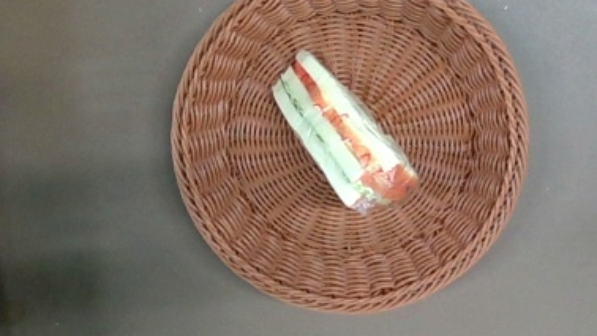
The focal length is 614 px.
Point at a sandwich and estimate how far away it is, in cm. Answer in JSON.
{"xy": [341, 133], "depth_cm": 45.8}
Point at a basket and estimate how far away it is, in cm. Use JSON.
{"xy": [234, 237], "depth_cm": 54.7}
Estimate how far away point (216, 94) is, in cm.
53.1
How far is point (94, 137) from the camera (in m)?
0.569
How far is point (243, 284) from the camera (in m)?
0.595
